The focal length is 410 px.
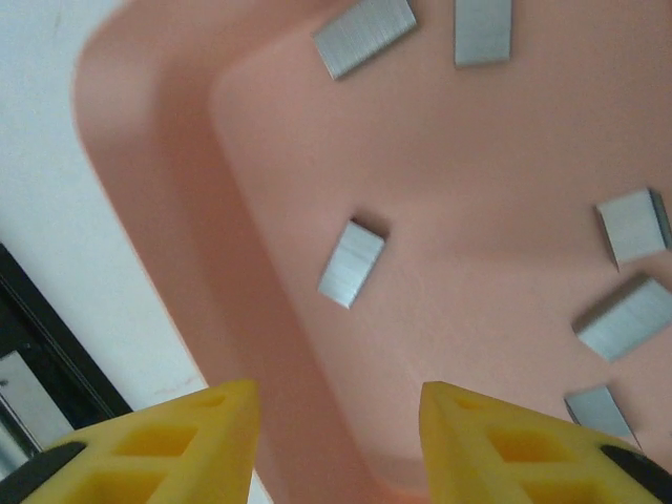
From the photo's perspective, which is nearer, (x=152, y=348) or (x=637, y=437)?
(x=637, y=437)

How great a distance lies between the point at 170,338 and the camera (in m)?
0.170

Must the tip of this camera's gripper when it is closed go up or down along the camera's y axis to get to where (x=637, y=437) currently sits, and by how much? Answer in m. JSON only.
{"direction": "down", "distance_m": 0.022}

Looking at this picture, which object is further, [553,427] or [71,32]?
[71,32]

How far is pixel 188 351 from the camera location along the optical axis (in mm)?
106

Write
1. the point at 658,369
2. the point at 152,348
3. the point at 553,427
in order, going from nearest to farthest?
the point at 553,427 → the point at 658,369 → the point at 152,348

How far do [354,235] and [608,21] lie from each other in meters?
0.078

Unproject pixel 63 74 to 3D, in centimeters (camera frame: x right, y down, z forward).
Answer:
(-9.3, -6.1, 14.0)

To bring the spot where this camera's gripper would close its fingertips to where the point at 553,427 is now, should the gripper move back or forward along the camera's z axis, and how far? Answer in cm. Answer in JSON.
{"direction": "back", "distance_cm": 2.5}

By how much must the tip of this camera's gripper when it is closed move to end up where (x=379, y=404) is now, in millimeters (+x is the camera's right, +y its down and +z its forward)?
(15, 21, 54)

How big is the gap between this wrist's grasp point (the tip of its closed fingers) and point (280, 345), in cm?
4.4

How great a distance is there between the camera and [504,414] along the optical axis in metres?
0.073

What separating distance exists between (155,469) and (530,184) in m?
0.103

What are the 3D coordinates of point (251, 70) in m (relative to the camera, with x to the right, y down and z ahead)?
(-0.024, -0.053, 0.119)

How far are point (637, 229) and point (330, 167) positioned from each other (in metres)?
0.082

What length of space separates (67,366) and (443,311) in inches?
6.62

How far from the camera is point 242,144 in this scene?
0.421 feet

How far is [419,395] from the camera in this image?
0.141 m

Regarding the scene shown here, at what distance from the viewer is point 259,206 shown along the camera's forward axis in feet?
0.440

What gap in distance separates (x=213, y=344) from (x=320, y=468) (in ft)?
0.198

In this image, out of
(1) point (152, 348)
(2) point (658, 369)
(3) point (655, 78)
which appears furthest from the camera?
(1) point (152, 348)

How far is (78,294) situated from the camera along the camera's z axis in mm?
178

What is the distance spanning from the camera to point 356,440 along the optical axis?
6.18 inches

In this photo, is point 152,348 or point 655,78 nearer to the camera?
point 655,78

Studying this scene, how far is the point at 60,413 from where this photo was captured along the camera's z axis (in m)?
0.182

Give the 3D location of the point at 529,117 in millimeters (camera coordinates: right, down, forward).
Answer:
(49, -33, 102)

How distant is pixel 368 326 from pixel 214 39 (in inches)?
3.78
